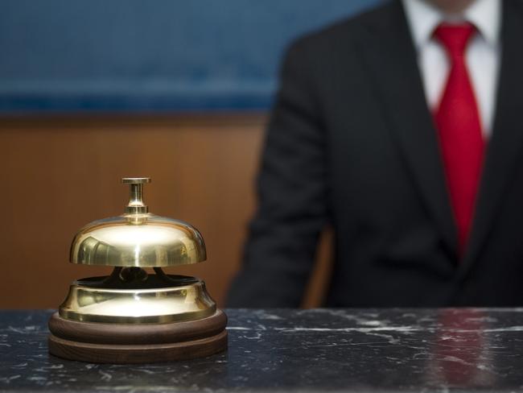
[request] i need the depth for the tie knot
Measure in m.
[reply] I'd estimate 1.6 meters.
